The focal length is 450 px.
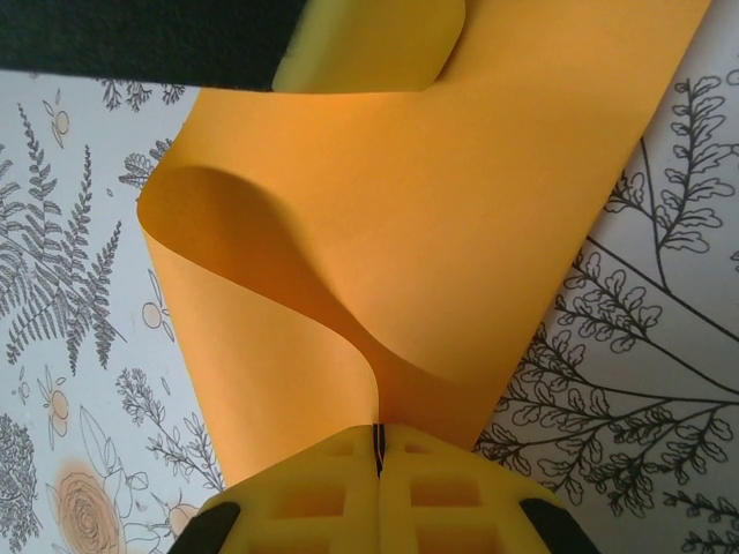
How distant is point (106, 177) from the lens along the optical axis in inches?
5.46

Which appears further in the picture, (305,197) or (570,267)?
(305,197)

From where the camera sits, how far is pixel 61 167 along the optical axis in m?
0.150

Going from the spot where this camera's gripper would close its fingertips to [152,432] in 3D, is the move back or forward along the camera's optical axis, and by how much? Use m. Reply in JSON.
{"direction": "forward", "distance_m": 0.046}

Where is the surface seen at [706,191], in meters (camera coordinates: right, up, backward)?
(0.051, 0.013, -0.069)

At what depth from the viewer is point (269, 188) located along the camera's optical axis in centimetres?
10.4

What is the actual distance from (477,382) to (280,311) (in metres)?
0.044

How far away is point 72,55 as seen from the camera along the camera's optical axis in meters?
0.048

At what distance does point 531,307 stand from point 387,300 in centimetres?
2.8

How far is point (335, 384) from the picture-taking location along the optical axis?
0.097m

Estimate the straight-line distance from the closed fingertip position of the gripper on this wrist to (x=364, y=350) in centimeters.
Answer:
2.0

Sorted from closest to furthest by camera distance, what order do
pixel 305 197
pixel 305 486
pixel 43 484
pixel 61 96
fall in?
pixel 305 486 < pixel 305 197 < pixel 61 96 < pixel 43 484

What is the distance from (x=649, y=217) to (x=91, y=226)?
0.505 ft

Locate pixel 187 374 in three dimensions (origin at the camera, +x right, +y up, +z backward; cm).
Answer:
(-5.3, -2.8, -12.9)

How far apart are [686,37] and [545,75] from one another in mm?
20

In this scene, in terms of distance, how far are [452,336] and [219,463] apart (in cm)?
7.2

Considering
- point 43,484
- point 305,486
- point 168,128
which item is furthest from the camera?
point 43,484

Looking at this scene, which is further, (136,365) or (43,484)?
(43,484)

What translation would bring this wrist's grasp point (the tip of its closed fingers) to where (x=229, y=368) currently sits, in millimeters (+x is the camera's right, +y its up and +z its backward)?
(-34, 15, -8)

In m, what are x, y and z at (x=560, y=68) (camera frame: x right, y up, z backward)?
(0.031, 0.034, -0.073)

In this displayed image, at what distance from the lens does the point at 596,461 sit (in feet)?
0.261

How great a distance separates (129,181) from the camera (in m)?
0.133

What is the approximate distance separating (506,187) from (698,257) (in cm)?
3.2

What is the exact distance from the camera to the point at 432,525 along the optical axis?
0.192ft

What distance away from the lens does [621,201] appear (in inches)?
2.92

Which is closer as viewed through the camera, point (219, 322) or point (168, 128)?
point (219, 322)

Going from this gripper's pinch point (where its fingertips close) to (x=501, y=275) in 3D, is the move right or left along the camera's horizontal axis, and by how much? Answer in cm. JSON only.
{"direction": "right", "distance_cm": 2.2}
